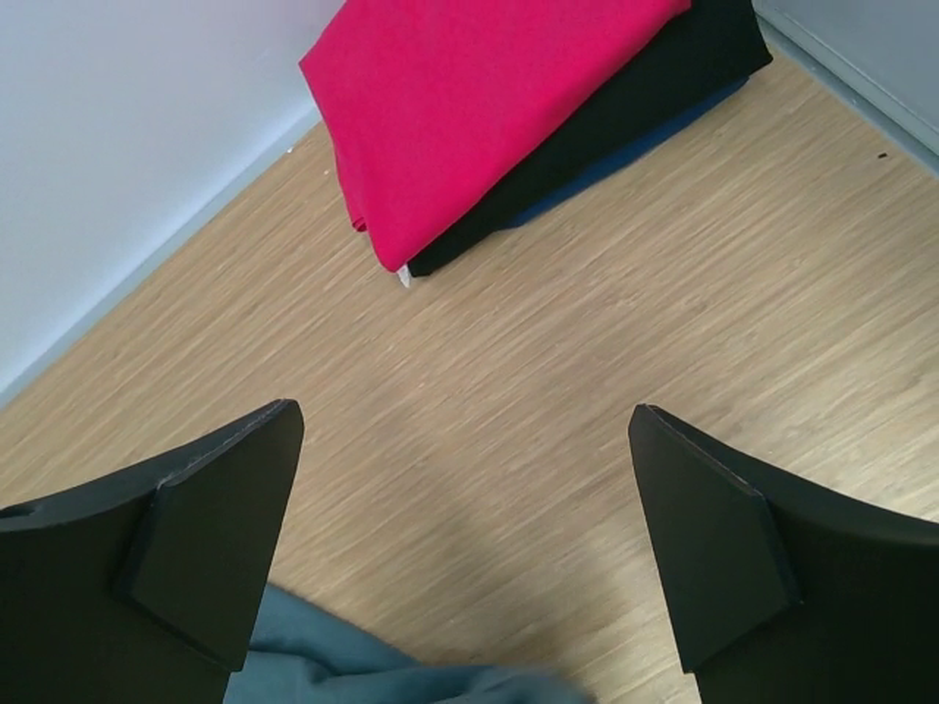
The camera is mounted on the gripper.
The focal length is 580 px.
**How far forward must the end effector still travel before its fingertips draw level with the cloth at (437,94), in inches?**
11.5 inches

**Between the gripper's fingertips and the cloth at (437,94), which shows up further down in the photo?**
The gripper's fingertips

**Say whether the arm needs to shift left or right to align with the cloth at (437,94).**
Left

